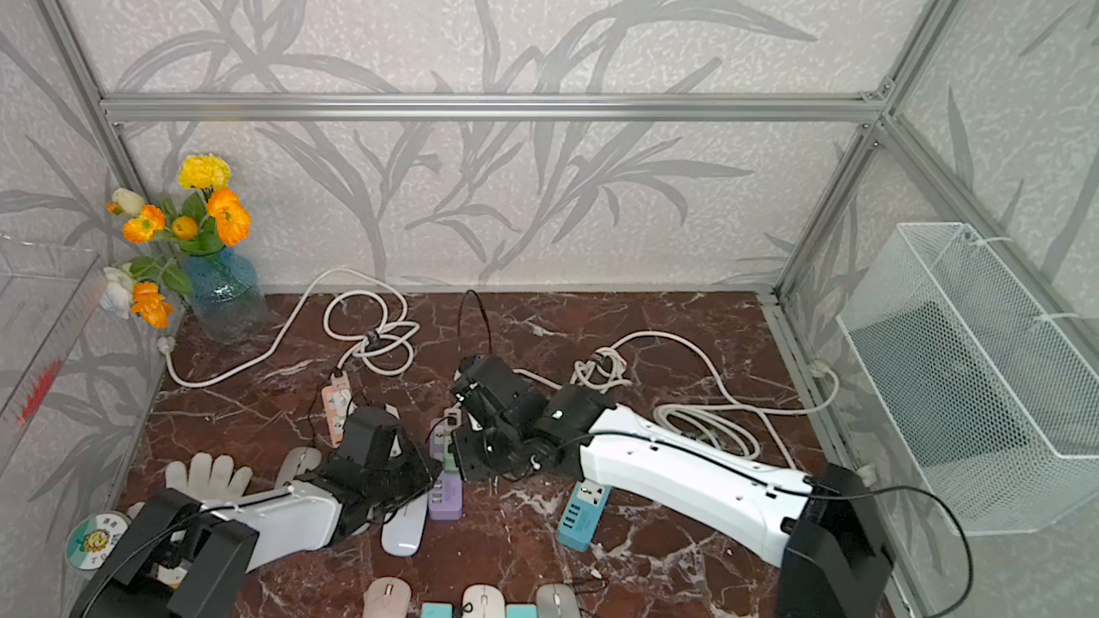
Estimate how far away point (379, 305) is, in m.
1.139
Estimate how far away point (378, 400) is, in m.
1.078
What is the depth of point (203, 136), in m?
1.020
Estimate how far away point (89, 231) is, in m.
0.979
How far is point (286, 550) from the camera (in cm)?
59.9
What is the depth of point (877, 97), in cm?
94.8
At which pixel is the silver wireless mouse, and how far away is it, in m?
(560, 613), 0.827 m
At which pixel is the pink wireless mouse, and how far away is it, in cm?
(386, 601), 82.8 cm
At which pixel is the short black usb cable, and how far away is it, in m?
(593, 572), 0.884 m
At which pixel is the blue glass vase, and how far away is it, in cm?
(229, 306), 108.5 cm
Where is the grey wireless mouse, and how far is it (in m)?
(298, 458), 0.975 m
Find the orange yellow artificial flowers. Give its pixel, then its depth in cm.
(207, 216), 80.8 cm
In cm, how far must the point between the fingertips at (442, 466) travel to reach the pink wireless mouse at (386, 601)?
20.1
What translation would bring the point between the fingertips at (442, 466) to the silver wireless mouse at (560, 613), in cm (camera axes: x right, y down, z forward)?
15.6, 17.3, -10.3
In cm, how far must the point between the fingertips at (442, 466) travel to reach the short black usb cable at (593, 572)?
25.9
